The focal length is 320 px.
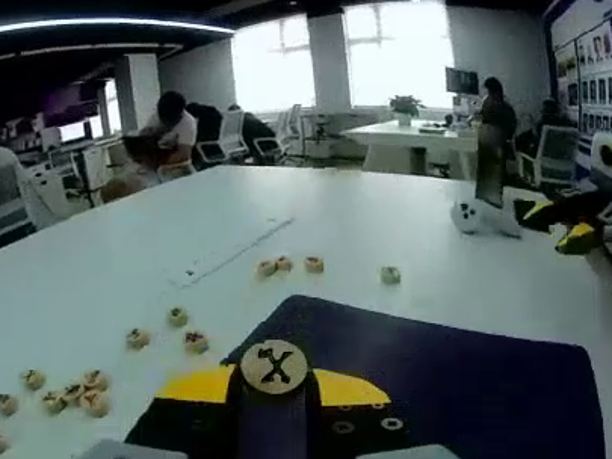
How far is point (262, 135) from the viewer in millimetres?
4050

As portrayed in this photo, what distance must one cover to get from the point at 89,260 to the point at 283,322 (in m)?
0.396

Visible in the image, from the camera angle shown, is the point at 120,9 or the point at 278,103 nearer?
the point at 120,9

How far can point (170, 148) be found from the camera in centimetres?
213.1

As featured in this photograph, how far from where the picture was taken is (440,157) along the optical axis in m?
3.561

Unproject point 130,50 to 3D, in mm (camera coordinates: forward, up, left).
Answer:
(4913, 3620, 3376)

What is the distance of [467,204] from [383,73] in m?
4.505

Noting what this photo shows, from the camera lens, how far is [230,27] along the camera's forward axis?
4.711m

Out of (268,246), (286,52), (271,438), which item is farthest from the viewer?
(286,52)

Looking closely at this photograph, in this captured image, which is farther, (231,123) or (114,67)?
(114,67)

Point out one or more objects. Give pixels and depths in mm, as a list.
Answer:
- purple chessboard [467,382]: 231 mm
- white table [59,292]: 375 mm

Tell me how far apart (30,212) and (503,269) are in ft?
9.096

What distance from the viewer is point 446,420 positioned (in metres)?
0.199

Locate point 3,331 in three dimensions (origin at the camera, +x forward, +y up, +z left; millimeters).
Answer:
(269, -144, 404)

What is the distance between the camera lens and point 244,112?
3729 millimetres

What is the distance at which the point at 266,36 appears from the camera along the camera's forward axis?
4.755 meters

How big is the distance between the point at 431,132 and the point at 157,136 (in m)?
2.055

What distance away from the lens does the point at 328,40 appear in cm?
439.6
